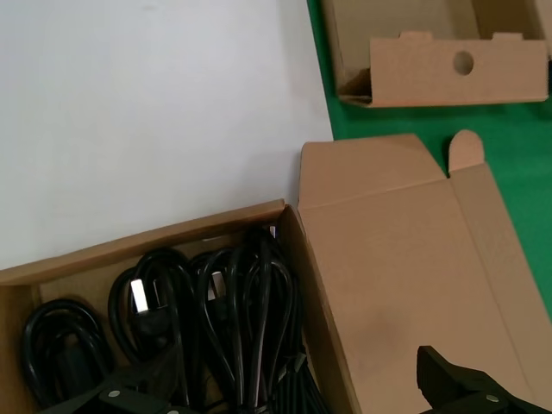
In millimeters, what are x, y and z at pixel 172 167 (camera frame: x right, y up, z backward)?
(-82, 32, -262)

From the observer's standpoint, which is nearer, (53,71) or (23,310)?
(23,310)

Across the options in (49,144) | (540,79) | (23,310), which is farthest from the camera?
(540,79)

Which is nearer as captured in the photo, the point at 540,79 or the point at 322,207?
the point at 322,207

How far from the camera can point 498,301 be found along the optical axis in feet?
0.982

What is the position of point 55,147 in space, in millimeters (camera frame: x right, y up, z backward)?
(-165, 46, -248)

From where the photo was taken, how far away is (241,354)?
0.192m

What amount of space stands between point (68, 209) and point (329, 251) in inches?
7.52

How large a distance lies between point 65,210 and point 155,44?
0.500 feet

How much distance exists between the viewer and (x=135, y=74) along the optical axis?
0.271 m

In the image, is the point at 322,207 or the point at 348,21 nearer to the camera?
the point at 322,207

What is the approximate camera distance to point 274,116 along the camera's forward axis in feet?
0.944

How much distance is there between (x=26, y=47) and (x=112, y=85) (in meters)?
0.069

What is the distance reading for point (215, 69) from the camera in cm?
28.5

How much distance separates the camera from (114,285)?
22.6 centimetres

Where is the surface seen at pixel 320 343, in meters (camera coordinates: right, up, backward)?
(0.029, -0.091, -0.228)

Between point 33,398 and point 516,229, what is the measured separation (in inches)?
16.06

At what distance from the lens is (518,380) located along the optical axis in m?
0.282

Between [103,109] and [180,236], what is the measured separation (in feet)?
0.417

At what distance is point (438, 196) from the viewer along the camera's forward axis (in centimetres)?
30.3

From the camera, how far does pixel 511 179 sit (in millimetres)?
330

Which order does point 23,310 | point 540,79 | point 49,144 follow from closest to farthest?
point 23,310 → point 49,144 → point 540,79

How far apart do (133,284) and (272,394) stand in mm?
111
